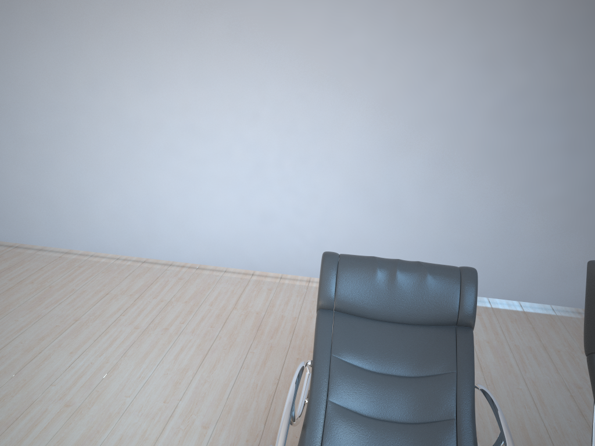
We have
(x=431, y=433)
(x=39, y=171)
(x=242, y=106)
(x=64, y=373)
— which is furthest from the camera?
(x=39, y=171)

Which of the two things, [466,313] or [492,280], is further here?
[492,280]

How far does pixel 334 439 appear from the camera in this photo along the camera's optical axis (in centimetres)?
203

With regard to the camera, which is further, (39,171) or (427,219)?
(39,171)

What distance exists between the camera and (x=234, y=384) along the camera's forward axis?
9.90 feet

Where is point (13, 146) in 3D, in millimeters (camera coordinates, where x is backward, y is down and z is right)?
(-4463, -667, -2463)

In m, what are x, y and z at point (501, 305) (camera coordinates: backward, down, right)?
(-4.20, 0.68, 1.67)

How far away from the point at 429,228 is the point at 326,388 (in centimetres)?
229

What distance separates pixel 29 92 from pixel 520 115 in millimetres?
3910

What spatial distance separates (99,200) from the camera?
4496 mm

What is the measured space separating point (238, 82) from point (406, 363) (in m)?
2.62

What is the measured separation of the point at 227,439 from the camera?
2.59 meters

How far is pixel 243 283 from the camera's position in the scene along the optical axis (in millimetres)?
4317

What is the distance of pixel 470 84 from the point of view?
3.76 metres

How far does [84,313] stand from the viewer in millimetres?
3699

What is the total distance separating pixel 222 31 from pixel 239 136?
80 centimetres

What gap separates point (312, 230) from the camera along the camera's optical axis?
429 centimetres

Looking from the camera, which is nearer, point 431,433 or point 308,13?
point 431,433

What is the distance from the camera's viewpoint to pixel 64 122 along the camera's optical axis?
433cm

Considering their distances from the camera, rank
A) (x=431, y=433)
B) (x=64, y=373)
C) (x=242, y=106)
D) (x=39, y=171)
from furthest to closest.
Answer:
1. (x=39, y=171)
2. (x=242, y=106)
3. (x=64, y=373)
4. (x=431, y=433)

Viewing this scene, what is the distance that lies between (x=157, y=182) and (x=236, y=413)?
2262 mm

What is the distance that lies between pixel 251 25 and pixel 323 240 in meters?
1.77

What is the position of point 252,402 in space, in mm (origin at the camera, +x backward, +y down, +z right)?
(-2873, 1003, -251)
